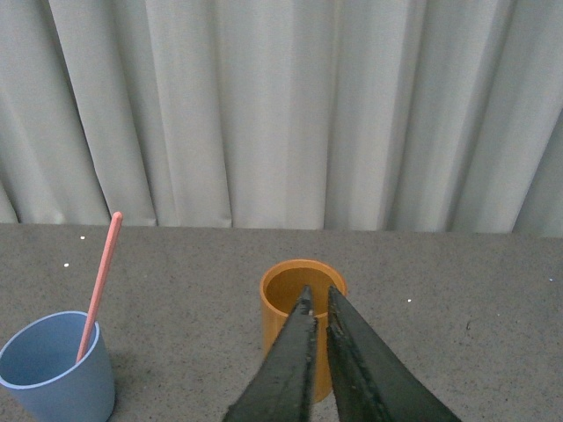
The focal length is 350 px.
how far do I still have to push forward to be even with the blue cup at pixel (57,389)
Answer in a sentence.
Answer: The axial distance from the jaws to the blue cup at pixel (57,389) is 3.8 inches.
how far do I still have to push forward to be even with the salmon-pink chopstick at pixel (118,217)
Answer in a sentence.
Answer: The axial distance from the jaws to the salmon-pink chopstick at pixel (118,217) is 5.9 inches.
How far do I need to slide sideways to line up with the blue cup at pixel (57,389)? Answer in a sentence.
Answer: To line the gripper up with the blue cup at pixel (57,389), it needs to move 7.5 inches left.
Check: the salmon-pink chopstick at pixel (118,217) lies to the left of the end effector? Yes or no?
Answer: Yes
